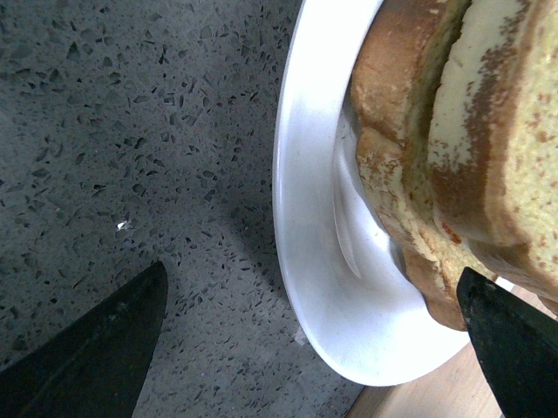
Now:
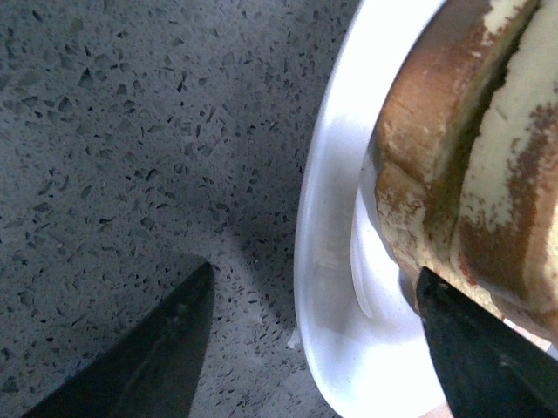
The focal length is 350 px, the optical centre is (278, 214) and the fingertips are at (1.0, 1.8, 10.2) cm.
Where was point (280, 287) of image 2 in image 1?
[271, 255]
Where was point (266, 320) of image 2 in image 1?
[260, 287]
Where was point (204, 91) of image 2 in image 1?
[184, 63]
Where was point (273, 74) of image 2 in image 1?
[249, 46]
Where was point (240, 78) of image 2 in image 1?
[218, 51]
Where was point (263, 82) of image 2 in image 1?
[240, 54]
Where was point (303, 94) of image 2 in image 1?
[280, 65]
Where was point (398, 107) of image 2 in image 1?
[367, 69]
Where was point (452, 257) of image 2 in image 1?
[435, 217]
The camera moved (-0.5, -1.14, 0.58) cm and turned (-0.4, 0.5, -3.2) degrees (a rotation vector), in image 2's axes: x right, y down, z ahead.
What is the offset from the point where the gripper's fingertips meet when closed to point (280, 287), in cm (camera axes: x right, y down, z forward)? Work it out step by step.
In image 1: (271, 255)
Lens distortion: small
With the camera's turn undone = (271, 255) rotated by (0.4, -0.5, 3.2) degrees = (266, 252)
Disparity in y = 252 − 287 = -35 px
Pixels from centre = 252 − 214 = 38 px
Depth = (focal length × move down − pixels from centre × move ahead) ÷ disparity = (350 × (-1.14) − 38 × 0.58) ÷ (-35) = (-399 − 22.04) ÷ (-35) = -421.04 ÷ (-35) = 12.0 cm
Right of the camera = (x − centre x) × depth ÷ focal length = (280 − 278) × 12.0 ÷ 350 = 0.1 cm
Down from the camera = (y − centre y) × depth ÷ focal length = (287 − 214) × 12.0 ÷ 350 = 2.5 cm
From the fingertips = (right, down, depth) − fingertips = (0.1, 2.5, 12.0) − (1.0, 1.8, 10.2) = (-0.9, 0.7, 1.8) cm
Would closing now pinch that exact spot? maybe
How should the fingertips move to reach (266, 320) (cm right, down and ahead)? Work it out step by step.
In image 1: (260, 287)
Lens distortion: small
With the camera's turn undone = (260, 287) rotated by (0.4, -0.5, 3.2) degrees = (253, 283)
Disparity in y = 283 − 320 = -37 px
Pixels from centre = 283 − 214 = 69 px
Depth = (focal length × move down − pixels from centre × move ahead) ÷ disparity = (350 × (-1.14) − 69 × 0.58) ÷ (-37) = (-399 − 40.02) ÷ (-37) = -439.02 ÷ (-37) = 11.9 cm
Right of the camera = (x − centre x) × depth ÷ focal length = (266 − 278) × 11.9 ÷ 350 = -0.4 cm
Down from the camera = (y − centre y) × depth ÷ focal length = (320 − 214) × 11.9 ÷ 350 = 3.6 cm
From the fingertips = (right, down, depth) − fingertips = (-0.4, 3.6, 11.9) − (1.0, 1.8, 10.2) = (-1.4, 1.8, 1.7) cm
Would closing now pinch that exact spot? no
